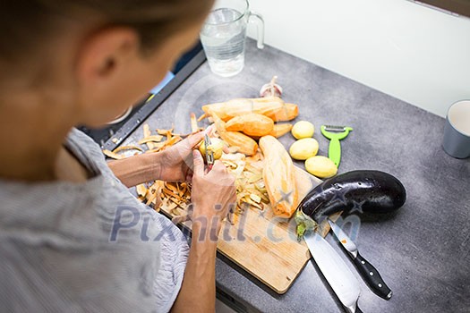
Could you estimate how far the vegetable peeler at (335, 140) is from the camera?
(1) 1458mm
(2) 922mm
1

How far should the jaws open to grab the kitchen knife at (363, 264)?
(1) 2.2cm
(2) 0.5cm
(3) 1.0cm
1

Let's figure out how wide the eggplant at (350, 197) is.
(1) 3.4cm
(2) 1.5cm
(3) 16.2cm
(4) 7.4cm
4

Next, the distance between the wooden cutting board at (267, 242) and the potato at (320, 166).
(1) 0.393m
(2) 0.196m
2

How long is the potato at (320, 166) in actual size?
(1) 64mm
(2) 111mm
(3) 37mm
1

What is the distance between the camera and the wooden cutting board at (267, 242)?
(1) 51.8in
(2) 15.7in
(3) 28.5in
1

